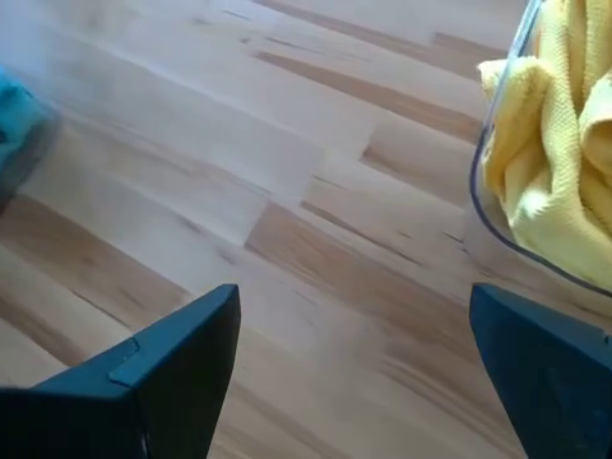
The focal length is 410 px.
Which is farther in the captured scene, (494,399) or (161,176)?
(161,176)

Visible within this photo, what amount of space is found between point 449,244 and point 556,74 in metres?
0.12

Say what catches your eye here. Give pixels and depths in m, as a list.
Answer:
- yellow towels (602,140): 0.173 m

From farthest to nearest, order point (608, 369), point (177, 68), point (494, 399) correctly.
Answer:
point (177, 68), point (494, 399), point (608, 369)

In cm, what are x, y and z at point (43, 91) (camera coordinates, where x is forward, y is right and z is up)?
(36.0, -22.5, 11.9)

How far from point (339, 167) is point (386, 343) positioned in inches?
4.85

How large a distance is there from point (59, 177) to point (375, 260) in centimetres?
26.0

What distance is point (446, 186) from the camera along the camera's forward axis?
0.897 feet

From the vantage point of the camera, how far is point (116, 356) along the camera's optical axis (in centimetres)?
6.8

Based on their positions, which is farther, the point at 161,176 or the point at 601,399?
the point at 161,176

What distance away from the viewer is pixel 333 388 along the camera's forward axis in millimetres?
259

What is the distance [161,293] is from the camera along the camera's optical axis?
297mm

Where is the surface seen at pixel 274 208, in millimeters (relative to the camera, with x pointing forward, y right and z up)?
(294, -22, 15)

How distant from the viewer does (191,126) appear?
1.060ft

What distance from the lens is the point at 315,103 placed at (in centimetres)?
30.7

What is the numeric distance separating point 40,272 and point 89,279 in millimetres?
44

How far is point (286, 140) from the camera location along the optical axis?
0.999ft

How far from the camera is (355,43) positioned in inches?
12.27
